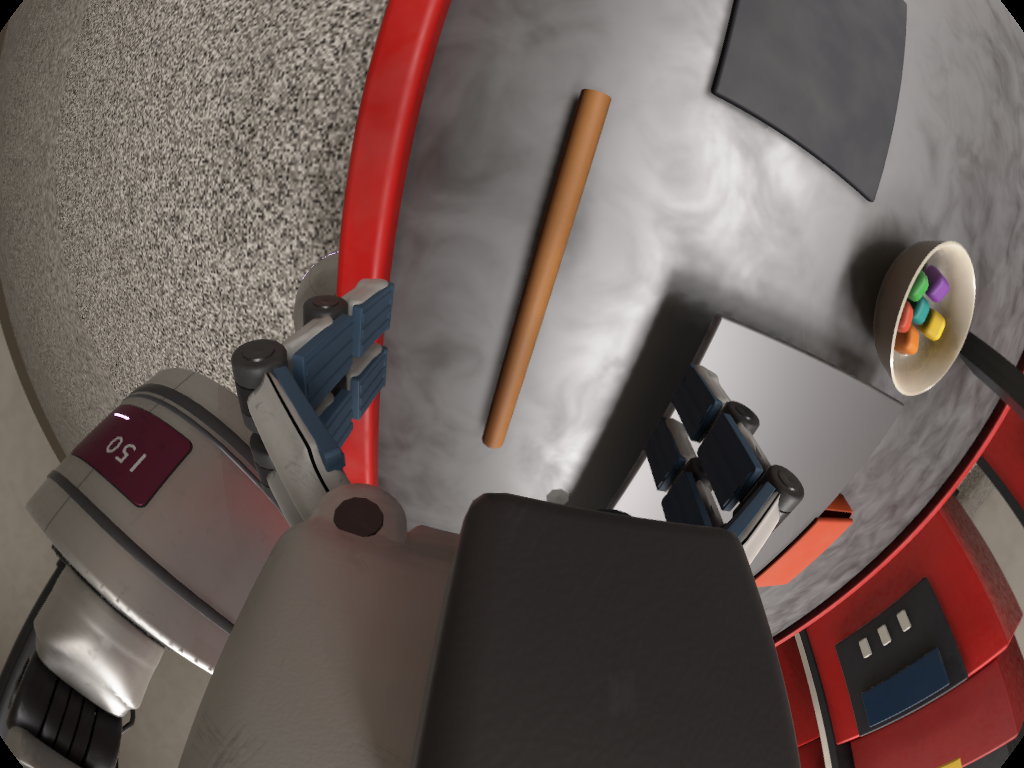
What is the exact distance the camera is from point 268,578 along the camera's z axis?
37 millimetres

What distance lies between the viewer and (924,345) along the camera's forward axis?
0.651ft

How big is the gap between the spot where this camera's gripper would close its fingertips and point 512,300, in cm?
11.1

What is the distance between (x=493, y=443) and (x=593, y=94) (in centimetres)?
25.2

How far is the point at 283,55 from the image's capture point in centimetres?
70.5

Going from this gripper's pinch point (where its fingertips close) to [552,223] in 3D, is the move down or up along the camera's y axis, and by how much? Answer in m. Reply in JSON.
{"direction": "up", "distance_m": 0.089}

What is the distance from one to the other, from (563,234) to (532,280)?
34mm

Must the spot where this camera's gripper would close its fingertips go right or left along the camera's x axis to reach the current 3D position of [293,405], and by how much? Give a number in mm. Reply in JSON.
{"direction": "left", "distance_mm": 53}

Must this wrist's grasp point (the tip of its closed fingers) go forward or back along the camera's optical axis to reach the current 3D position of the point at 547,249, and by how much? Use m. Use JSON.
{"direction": "forward", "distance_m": 0.061}

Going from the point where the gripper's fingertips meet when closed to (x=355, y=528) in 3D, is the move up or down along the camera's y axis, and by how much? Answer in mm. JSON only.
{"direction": "down", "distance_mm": 25}

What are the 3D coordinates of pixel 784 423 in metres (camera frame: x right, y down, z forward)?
(0.203, 0.029, 0.227)

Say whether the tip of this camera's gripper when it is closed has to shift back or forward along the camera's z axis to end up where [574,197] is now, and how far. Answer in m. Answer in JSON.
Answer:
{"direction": "forward", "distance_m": 0.044}

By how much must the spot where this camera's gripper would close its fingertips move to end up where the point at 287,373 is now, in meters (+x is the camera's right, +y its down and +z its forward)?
(-0.060, 0.002, -0.075)

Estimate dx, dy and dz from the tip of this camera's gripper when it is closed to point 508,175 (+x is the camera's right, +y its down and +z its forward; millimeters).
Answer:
(-11, -122, 54)

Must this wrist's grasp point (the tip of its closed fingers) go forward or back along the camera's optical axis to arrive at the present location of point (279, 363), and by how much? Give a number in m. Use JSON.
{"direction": "back", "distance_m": 0.073}

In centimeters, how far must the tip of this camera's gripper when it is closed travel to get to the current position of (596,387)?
14.0

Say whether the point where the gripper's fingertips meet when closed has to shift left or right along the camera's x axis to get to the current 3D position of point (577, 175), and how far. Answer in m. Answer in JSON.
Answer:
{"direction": "right", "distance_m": 0.028}

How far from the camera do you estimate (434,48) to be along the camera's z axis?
152 millimetres

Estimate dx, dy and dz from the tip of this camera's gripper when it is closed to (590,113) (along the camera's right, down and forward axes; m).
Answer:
(0.035, -0.144, 0.016)
